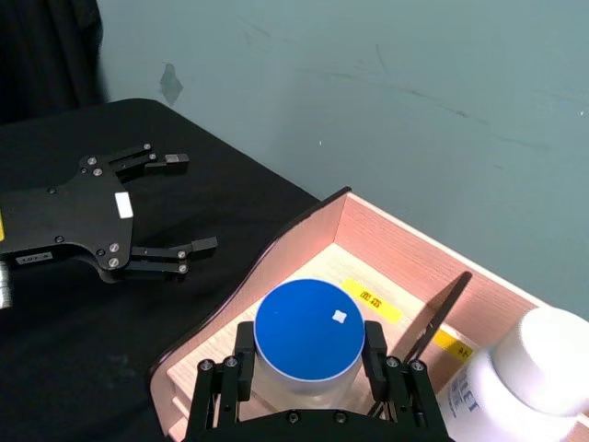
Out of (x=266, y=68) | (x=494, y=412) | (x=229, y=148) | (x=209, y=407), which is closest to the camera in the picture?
(x=209, y=407)

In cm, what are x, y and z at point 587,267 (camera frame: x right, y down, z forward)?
(27.3, 4.3, 33.1)

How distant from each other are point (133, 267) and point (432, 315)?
212 millimetres

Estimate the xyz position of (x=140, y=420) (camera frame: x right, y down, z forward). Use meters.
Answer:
(-0.113, 0.148, 0.268)

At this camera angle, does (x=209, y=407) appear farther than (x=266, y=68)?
No

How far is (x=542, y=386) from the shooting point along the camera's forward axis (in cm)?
13.2

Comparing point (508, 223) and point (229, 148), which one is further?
point (229, 148)

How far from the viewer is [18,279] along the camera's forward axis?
13.73 inches

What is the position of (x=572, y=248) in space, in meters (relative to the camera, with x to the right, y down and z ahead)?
(0.260, 0.025, 0.333)

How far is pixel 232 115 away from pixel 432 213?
34.0 centimetres

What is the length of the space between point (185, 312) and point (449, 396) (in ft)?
0.803

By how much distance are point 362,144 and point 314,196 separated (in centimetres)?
11.9

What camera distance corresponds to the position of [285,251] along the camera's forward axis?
259mm

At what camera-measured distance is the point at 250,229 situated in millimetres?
448

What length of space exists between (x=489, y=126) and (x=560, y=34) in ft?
0.275

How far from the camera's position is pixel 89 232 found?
0.227 meters

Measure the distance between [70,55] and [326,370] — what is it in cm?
81.3

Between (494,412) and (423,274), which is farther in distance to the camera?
(423,274)

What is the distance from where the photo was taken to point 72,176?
1.578 feet

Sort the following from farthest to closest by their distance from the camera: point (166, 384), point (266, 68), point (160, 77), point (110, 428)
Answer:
point (160, 77) > point (266, 68) > point (110, 428) > point (166, 384)

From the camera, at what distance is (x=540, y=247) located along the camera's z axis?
0.350m

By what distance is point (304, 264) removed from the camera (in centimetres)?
29.7

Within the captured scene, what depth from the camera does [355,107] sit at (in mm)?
420
